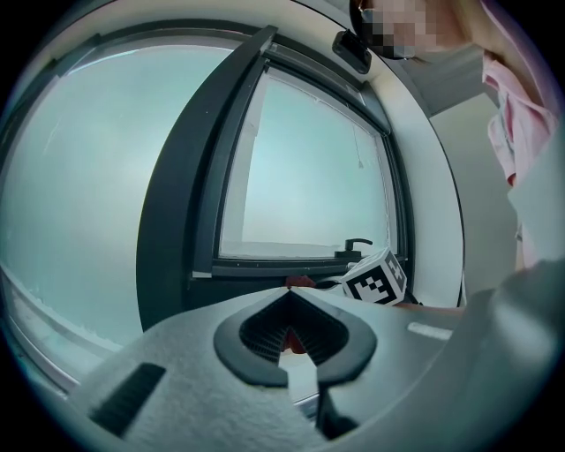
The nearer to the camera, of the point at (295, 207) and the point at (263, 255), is the point at (263, 255).
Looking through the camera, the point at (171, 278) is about 15.2 centimeters away.
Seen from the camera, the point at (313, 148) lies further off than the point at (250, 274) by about 21.7 centimeters.
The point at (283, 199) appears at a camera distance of 37.1 centimeters.
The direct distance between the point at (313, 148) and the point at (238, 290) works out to 49.5 centimeters.
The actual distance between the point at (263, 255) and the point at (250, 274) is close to 10.2 centimeters.
